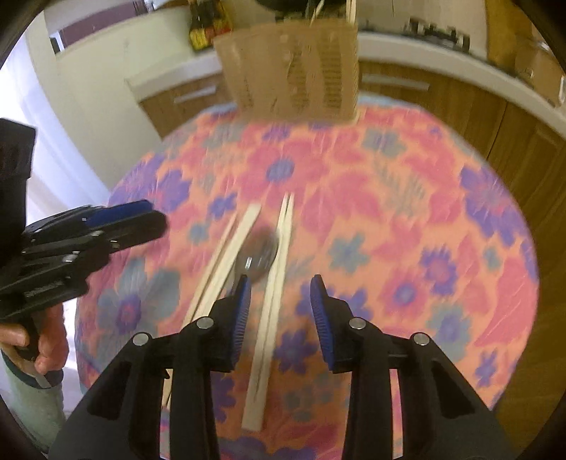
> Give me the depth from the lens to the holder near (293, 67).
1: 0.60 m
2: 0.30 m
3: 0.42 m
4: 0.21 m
4: 0.21 m
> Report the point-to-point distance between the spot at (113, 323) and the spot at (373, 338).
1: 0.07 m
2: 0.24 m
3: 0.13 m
2: 0.24 m
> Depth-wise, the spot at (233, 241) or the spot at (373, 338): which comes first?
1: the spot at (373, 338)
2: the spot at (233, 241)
1: the spot at (373, 338)
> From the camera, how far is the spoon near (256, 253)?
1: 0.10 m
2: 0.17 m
2: 0.17 m
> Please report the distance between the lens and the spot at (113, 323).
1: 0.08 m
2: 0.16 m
2: 0.16 m
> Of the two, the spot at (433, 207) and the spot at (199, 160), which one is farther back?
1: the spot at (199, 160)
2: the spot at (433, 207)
1: the spot at (199, 160)
